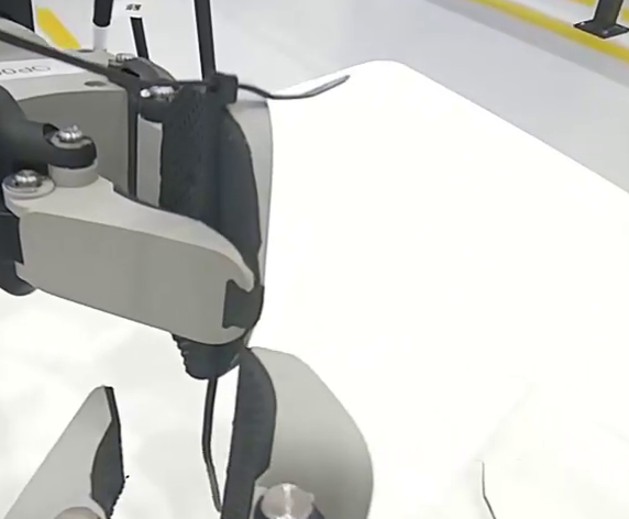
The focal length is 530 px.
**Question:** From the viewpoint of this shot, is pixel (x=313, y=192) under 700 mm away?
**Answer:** yes

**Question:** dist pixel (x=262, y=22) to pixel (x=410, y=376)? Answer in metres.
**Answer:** around 2.13 m

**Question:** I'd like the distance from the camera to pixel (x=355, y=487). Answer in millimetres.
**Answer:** around 94 mm

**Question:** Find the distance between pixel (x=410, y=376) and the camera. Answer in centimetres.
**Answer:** around 34 cm

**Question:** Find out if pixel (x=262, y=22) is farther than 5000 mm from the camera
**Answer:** no

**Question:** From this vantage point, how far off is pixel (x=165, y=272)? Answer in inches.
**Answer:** around 4 in

